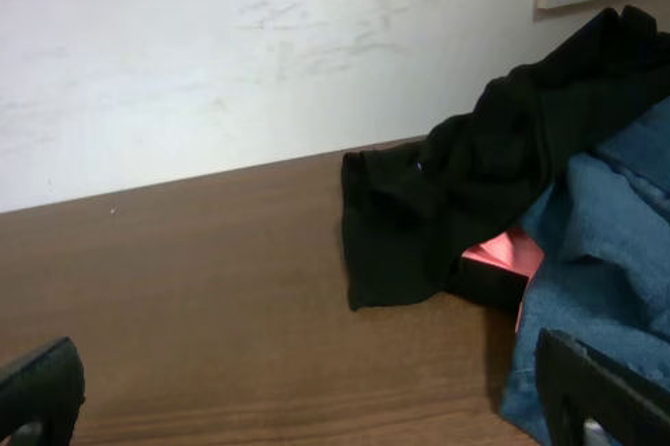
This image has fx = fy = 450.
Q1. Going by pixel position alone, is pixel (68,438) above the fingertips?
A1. no

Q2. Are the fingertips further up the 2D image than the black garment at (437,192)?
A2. no

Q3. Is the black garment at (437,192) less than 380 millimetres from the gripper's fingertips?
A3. yes

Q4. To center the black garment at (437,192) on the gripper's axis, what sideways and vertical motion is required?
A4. right by 113 millimetres and down by 69 millimetres

